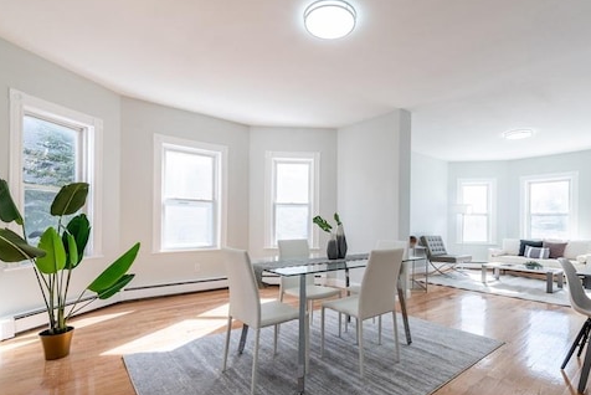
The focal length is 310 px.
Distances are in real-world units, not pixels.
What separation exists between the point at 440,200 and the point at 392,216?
3985 millimetres

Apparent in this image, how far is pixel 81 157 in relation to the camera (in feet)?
12.6

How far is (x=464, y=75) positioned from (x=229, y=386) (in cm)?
357

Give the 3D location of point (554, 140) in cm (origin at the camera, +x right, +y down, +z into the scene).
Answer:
(477, -102, 558)

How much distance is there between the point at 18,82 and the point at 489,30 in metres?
4.18

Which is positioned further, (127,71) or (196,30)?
(127,71)

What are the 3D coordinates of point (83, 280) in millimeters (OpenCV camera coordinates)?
(-2385, 951, 3662)

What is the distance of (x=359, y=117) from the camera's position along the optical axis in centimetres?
480

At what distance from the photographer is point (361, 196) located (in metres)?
4.90

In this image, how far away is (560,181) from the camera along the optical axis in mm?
6552

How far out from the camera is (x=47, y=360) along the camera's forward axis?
97.6 inches

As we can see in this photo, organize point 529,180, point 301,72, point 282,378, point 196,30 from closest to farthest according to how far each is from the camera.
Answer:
point 282,378, point 196,30, point 301,72, point 529,180

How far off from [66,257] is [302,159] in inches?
142

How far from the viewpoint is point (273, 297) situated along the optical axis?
435 cm

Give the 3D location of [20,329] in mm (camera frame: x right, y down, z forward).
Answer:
(-2546, 1243, 3010)

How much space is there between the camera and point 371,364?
231 cm

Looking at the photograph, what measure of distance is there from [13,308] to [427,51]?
4486 millimetres

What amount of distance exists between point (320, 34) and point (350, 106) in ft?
6.42

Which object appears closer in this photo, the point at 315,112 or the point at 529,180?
the point at 315,112

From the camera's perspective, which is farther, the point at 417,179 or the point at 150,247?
the point at 417,179

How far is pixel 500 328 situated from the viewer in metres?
3.09

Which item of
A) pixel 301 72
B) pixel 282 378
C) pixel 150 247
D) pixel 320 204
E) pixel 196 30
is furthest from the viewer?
pixel 320 204

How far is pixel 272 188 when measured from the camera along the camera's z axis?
5.28m
